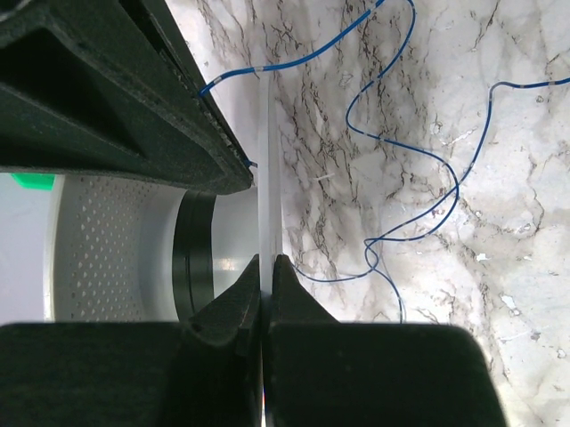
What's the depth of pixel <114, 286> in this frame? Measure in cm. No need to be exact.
13 cm or so.

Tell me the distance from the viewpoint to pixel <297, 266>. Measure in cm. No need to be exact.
About 35 cm.

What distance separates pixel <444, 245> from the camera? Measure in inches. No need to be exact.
Maybe 10 in.

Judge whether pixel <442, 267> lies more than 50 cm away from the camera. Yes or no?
No

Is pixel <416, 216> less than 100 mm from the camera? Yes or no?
No

